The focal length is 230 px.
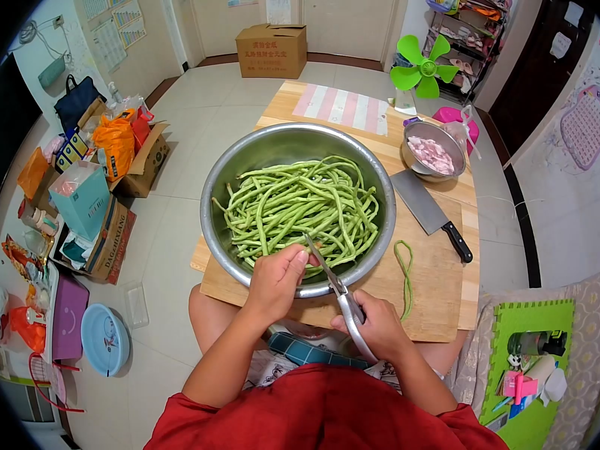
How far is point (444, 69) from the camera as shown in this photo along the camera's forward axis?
511 mm

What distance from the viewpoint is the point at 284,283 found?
26.2 cm

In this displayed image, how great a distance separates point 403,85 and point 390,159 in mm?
275

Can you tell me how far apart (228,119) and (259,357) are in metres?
1.48

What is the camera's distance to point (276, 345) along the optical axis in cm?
64.1

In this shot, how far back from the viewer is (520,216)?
1.08 metres

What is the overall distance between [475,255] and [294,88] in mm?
784

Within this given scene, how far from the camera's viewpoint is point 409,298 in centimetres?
41.9

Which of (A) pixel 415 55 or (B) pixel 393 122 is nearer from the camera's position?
(A) pixel 415 55

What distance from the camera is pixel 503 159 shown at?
1391mm

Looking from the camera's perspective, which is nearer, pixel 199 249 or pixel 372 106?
pixel 199 249

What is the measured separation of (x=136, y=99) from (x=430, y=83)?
1415mm

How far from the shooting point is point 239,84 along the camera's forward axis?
65.69 inches

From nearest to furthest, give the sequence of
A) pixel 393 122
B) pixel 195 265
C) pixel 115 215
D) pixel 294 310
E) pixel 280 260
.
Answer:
pixel 280 260 < pixel 294 310 < pixel 195 265 < pixel 393 122 < pixel 115 215

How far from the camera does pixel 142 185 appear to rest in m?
1.11

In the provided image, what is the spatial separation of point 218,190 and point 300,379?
0.38m

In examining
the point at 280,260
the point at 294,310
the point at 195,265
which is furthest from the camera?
the point at 195,265

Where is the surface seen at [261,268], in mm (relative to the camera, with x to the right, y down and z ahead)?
(-46, 51, 269)

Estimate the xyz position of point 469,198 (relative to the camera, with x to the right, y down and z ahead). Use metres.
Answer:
(0.504, -0.081, 0.551)

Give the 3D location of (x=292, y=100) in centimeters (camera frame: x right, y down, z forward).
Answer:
(-2.8, -41.4, 68.5)

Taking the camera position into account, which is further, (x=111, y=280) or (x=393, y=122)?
(x=111, y=280)

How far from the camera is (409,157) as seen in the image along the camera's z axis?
55.9 centimetres

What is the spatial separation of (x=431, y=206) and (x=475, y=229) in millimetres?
169
